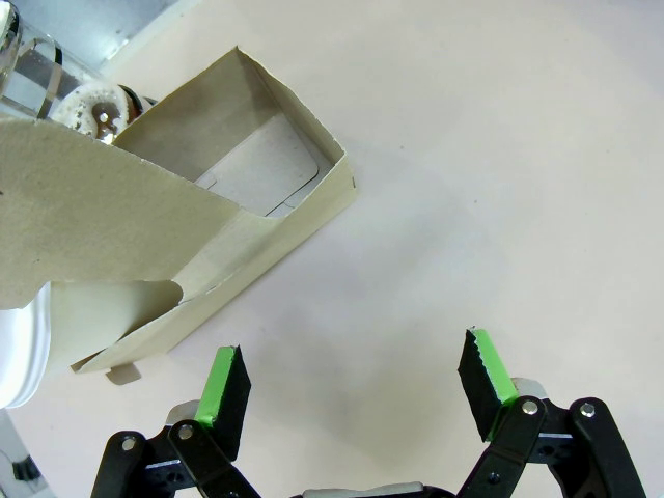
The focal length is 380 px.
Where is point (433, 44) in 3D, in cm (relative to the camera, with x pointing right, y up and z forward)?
(7.5, 15.5, 24.1)

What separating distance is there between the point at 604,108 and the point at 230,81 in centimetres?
26.6

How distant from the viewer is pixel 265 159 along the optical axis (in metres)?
0.252

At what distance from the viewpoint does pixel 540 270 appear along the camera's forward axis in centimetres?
22.2

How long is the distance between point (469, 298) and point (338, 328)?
0.283 ft

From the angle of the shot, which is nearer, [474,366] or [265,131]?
[474,366]

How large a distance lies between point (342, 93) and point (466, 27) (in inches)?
4.43

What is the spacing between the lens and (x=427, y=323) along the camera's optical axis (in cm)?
23.1

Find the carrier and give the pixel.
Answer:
(244, 197)

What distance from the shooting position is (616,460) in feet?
0.198

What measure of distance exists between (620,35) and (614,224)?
0.179m

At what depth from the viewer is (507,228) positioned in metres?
0.227

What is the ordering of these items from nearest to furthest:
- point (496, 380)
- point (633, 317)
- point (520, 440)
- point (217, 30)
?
point (520, 440), point (496, 380), point (633, 317), point (217, 30)

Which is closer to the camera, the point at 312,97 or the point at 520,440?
the point at 520,440

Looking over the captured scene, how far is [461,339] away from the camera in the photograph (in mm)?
227

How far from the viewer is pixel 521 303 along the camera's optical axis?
223 millimetres

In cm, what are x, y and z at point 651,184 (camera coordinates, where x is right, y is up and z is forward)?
(24.5, 5.4, 21.1)

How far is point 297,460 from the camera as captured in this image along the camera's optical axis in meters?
0.237
